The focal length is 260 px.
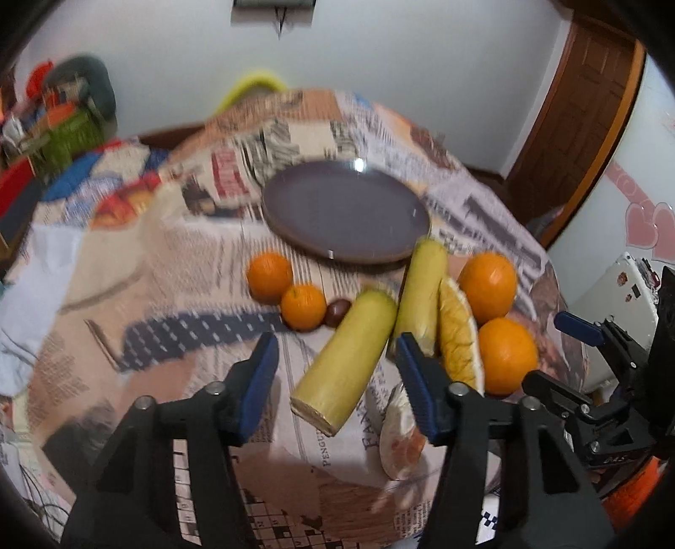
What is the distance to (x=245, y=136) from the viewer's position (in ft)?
1.436

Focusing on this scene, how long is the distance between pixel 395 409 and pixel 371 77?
161.3 centimetres

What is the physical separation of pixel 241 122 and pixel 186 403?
60.2 centimetres

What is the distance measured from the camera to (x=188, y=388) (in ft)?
0.440

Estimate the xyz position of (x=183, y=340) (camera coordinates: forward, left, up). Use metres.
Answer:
(0.152, 0.107, -0.047)

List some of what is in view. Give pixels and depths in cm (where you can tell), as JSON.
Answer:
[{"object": "small brown chestnut-like fruit", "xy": [338, 313], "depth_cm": 19.1}, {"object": "dark purple plate", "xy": [346, 211], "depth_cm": 29.0}, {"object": "pomelo wedge", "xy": [458, 334], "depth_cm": 14.8}, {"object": "newspaper-print cloth", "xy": [169, 275], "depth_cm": 18.5}, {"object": "wooden door", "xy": [582, 106]}]

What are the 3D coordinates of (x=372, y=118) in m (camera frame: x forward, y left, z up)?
(0.568, -0.086, 0.387)

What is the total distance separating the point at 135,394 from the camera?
12.7cm

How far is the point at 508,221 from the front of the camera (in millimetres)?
394

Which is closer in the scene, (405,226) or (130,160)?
(405,226)

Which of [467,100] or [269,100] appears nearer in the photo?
[269,100]

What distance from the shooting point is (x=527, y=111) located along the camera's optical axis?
4.771 feet

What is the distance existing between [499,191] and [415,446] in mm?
2417

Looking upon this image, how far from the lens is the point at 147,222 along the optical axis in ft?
0.764

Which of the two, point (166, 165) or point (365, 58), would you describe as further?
point (365, 58)

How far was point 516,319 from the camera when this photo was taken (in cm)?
22.8

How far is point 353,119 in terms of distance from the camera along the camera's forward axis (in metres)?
0.532

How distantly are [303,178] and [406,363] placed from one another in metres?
0.271
